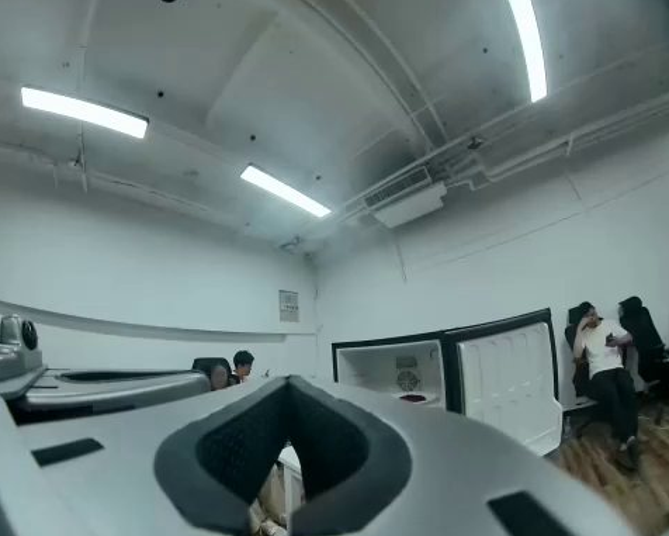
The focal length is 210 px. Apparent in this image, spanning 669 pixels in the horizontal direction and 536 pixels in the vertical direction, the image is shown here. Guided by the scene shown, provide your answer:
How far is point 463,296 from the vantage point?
2.58 m

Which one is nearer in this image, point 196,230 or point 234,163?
point 234,163

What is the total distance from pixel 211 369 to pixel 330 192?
2.83 meters

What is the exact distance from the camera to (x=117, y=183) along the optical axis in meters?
1.68

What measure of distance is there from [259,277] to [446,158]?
3.17 metres

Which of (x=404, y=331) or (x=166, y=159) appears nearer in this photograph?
(x=166, y=159)

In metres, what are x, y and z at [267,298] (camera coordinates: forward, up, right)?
(3.252, -0.500, -1.060)

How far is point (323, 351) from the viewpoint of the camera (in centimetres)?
365.9

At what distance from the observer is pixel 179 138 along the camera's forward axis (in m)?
1.53

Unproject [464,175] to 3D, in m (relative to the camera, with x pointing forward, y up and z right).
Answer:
(2.346, 1.096, 1.590)

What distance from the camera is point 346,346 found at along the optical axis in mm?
750

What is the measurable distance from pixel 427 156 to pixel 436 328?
2.06 m

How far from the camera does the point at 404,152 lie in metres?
2.67

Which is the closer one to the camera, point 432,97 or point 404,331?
point 432,97

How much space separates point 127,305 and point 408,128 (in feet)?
12.66

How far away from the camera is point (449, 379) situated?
0.51m

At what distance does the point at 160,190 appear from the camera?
1.94 m

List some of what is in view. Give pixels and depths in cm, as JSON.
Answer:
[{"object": "fridge", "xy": [402, 370], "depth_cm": 79.5}]
